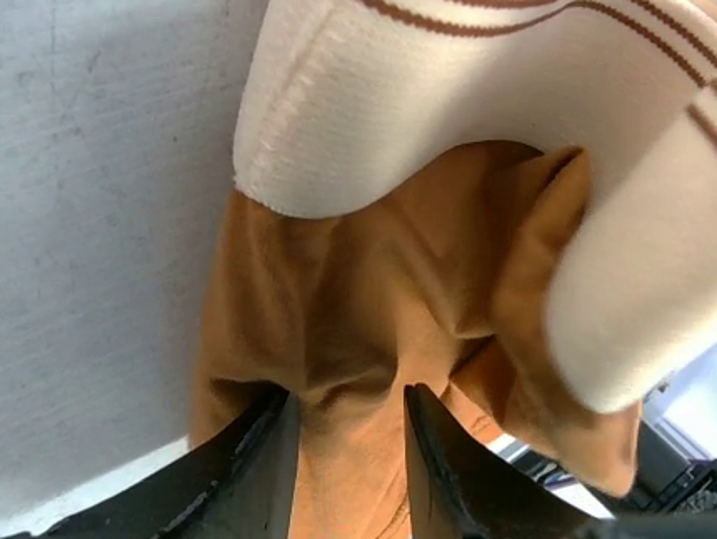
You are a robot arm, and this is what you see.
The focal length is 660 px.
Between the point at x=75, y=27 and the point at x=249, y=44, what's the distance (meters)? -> Just about 0.022 meters.
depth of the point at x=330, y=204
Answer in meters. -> Estimated at 0.102 meters.
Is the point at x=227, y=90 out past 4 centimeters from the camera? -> Yes.
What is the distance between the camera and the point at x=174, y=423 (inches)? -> Approximately 5.2 inches.
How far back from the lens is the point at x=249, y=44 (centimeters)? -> Depth: 8.8 centimeters.
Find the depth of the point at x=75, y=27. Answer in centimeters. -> I'd estimate 7.3 centimeters.
